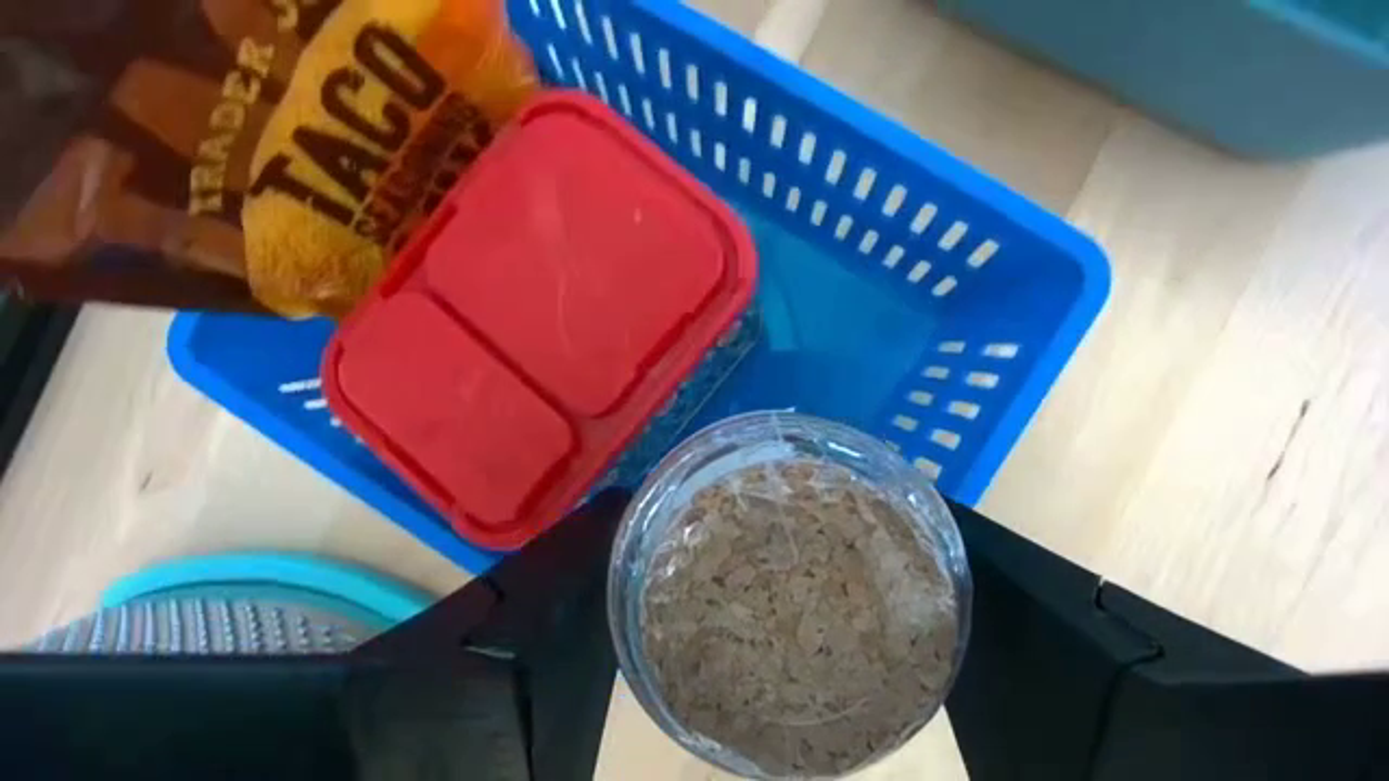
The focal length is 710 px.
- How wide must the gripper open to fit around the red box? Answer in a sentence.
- The physical width of the red box comes out to 6.1 cm.
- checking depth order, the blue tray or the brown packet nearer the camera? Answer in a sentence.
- Of the blue tray and the brown packet, the camera is closer to the brown packet.
